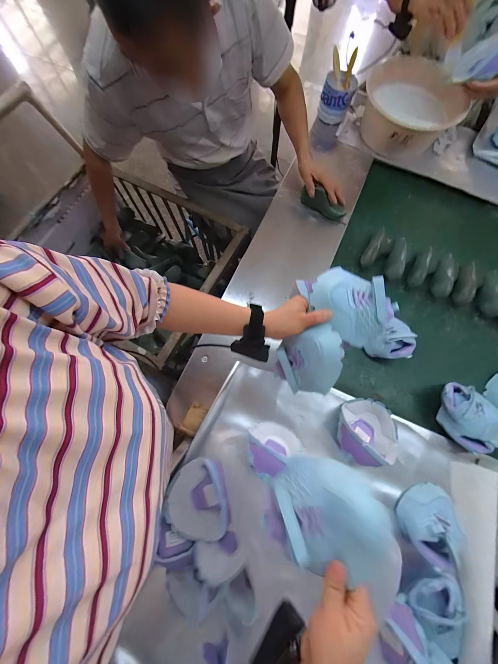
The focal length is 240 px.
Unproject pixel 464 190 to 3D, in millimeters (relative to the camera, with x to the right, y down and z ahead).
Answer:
(706, -464, 800)

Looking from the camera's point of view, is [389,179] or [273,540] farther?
[389,179]

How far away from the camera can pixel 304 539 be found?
0.289 m

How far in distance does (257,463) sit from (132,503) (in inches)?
11.20

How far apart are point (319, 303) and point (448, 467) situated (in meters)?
0.543

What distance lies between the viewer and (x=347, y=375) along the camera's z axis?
2.098 ft

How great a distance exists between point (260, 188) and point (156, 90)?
40.5 cm

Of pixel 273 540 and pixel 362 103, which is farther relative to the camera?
pixel 362 103

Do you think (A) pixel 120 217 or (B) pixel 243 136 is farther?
(A) pixel 120 217

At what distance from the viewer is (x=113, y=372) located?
0.244 metres

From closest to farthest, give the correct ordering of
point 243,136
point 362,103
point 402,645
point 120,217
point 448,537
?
point 402,645 → point 448,537 → point 243,136 → point 362,103 → point 120,217

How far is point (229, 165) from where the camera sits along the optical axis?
0.800 meters

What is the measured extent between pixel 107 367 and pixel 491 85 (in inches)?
43.08

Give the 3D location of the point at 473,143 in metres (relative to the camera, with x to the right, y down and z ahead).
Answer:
(0.749, -0.626, 0.813)

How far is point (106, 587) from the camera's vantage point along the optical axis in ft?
0.624

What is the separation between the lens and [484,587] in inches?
18.76

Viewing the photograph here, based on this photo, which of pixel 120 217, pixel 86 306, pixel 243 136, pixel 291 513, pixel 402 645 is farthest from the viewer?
pixel 120 217

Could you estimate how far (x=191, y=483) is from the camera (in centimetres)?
48.7

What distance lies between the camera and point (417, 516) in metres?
0.519

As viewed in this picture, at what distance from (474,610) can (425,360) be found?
19.56 inches

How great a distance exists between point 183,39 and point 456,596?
46.76 inches

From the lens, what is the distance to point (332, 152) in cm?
83.3

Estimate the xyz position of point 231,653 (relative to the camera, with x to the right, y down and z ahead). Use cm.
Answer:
(-3.1, 56.6, 43.0)
